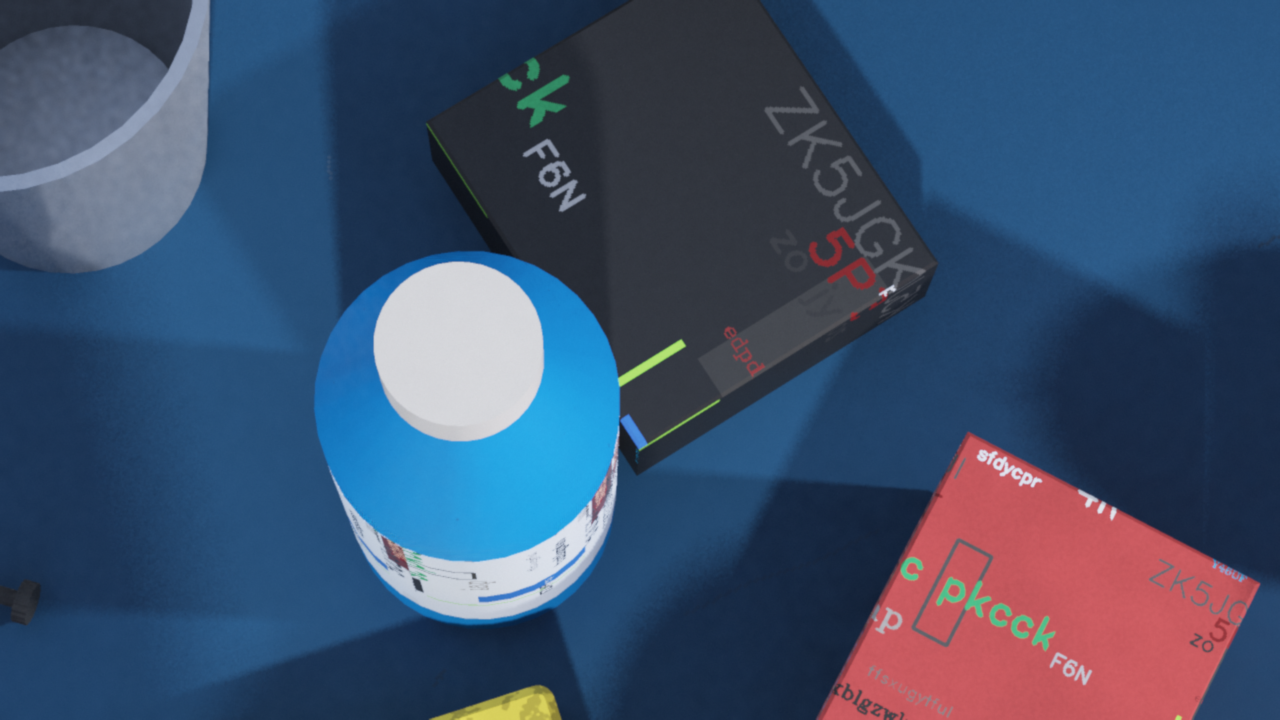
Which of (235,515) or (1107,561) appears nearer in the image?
(1107,561)

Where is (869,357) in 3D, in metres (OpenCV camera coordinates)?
(0.052, -0.001, 0.715)

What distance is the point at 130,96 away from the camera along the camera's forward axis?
72.2 cm

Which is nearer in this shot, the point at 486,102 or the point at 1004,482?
the point at 1004,482

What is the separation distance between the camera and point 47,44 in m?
0.725

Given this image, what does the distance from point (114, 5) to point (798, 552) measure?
0.196 meters

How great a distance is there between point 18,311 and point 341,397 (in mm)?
145

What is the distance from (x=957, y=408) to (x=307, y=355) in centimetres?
14.6

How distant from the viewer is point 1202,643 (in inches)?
25.09

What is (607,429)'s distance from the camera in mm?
604

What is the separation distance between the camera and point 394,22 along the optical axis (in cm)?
73.2

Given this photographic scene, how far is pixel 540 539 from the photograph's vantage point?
61.2 centimetres

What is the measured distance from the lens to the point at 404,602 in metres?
0.697

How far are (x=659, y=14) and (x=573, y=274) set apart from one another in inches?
2.45

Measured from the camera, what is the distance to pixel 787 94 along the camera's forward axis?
0.697 metres

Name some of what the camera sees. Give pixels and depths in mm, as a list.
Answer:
- box (686,207): 691 mm

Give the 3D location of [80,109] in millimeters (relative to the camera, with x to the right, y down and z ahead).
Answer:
(-127, -57, 721)
